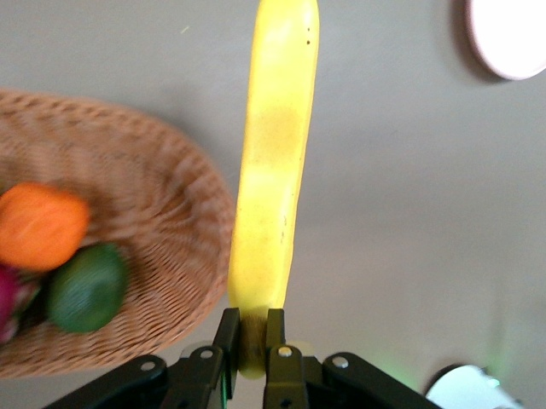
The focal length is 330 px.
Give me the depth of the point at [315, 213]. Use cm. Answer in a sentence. Measured from the camera, the point at [315, 213] is 42.8 centimetres away.
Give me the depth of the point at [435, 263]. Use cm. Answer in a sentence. Measured from the camera, the point at [435, 263] is 51.8 centimetres away.
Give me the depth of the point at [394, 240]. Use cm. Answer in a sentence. Measured from the camera, the point at [394, 240] is 48.1 centimetres away.
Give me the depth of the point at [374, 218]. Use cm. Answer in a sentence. Measured from the camera, the point at [374, 218] is 46.1 centimetres away.
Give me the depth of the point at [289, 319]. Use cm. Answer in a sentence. Measured from the camera, the point at [289, 319] is 45.0 centimetres away.
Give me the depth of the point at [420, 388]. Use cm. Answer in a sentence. Measured from the camera, the point at [420, 388] is 57.3 centimetres away.
